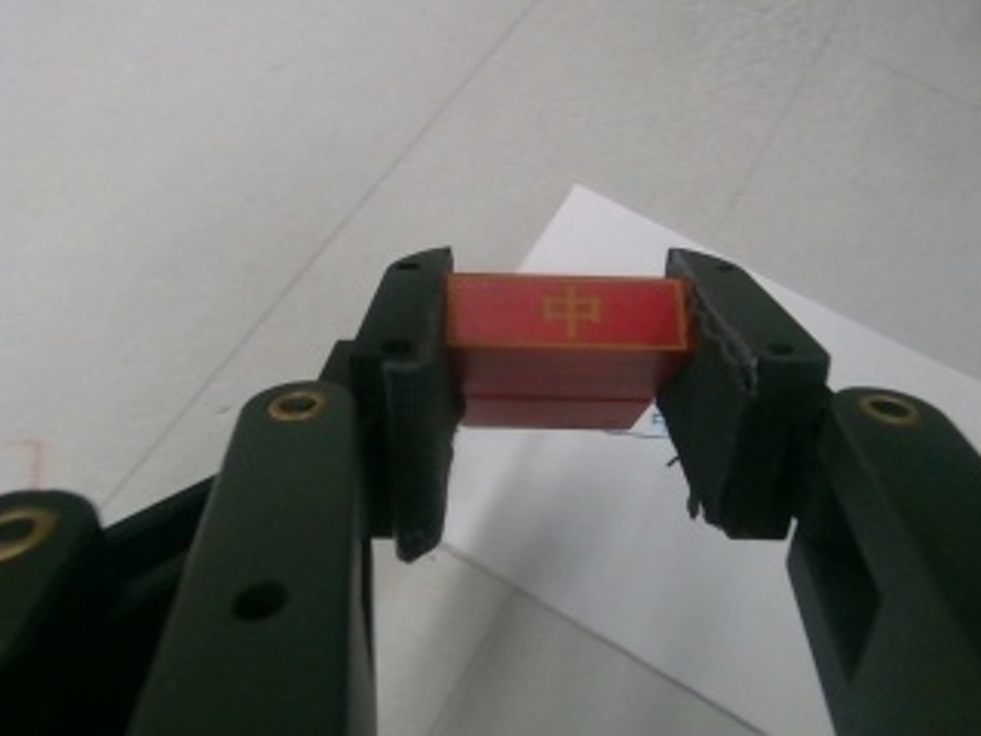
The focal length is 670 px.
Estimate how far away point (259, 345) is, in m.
0.174
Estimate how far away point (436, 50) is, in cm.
21.6
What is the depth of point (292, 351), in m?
0.173
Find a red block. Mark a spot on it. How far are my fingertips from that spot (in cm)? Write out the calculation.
Where the fingertips would meet: pixel (541, 339), depth ≈ 10.8 cm
Red block: pixel (568, 345), depth ≈ 8.0 cm
Forward = object depth - fingertip depth = 8.0 - 10.8 = -2.8 cm
Right of the fingertips ≈ 0.2 cm
Down from the fingertips ≈ 0.2 cm
Total distance = sqrt(forward^2 + right^2 + down^2) = sqrt((-2.8)^2 + 0.2^2 + 0.2^2) = 2.8 cm
